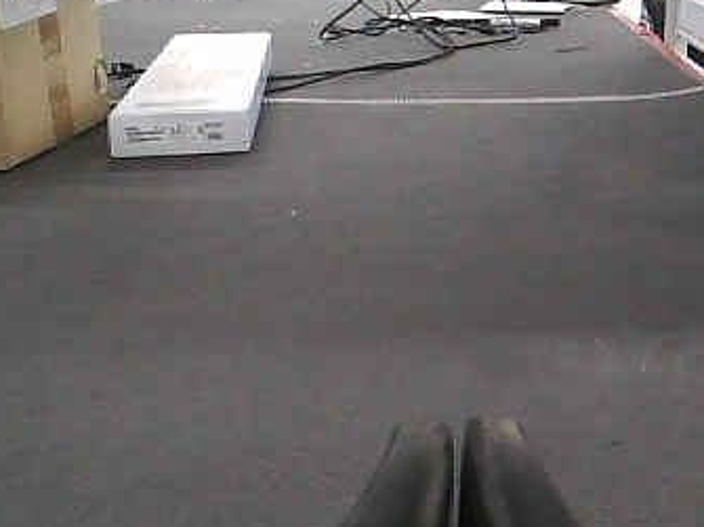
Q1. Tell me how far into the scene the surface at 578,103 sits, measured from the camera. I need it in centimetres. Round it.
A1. 127 centimetres.

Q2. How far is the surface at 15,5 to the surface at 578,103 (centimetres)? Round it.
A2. 64 centimetres.

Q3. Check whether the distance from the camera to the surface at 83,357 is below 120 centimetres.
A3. Yes.

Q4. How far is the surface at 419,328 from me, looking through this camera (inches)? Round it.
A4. 25 inches.

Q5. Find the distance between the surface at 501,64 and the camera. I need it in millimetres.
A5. 1577 millimetres.

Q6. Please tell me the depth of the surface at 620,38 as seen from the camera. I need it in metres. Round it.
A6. 1.81 metres.

